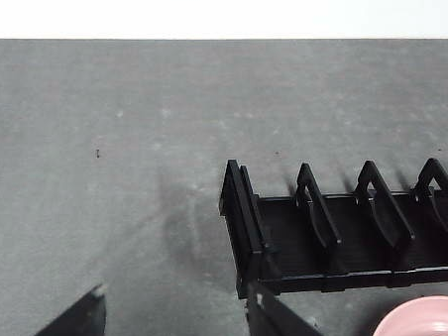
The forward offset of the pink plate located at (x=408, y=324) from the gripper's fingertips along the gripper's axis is 24.0 cm.
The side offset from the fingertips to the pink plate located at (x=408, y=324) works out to 21.0 cm right.
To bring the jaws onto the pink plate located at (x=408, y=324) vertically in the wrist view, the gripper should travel 18.9 cm down.
